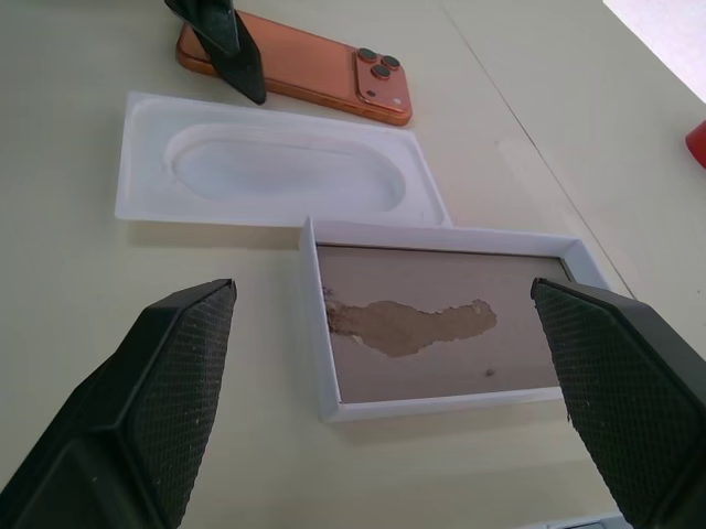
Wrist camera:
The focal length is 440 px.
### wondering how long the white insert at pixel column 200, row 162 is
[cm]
approx. 18.5 cm

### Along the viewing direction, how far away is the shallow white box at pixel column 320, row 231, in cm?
approx. 22.9 cm

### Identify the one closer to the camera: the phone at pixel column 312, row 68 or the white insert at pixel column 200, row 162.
the white insert

